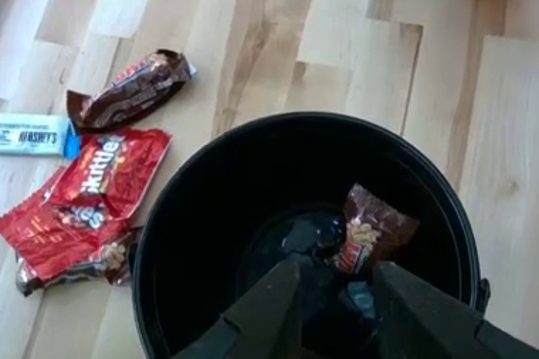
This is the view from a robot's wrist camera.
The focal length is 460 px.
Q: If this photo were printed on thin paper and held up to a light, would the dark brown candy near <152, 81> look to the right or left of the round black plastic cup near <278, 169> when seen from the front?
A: left
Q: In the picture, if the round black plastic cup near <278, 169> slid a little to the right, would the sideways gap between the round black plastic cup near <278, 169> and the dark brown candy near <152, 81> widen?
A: yes
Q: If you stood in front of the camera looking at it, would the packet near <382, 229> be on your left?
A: yes
